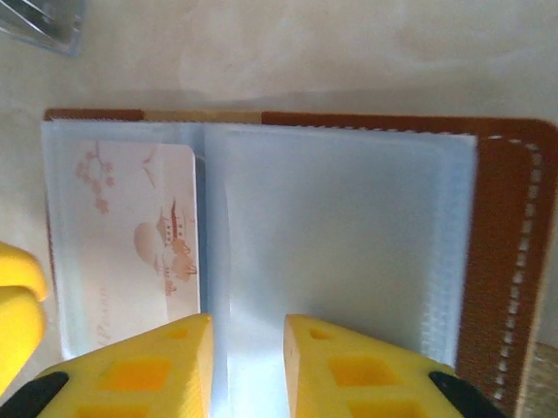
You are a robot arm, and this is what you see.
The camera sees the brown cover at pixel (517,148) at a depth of three inches.
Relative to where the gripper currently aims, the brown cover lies two inches right and two inches up.
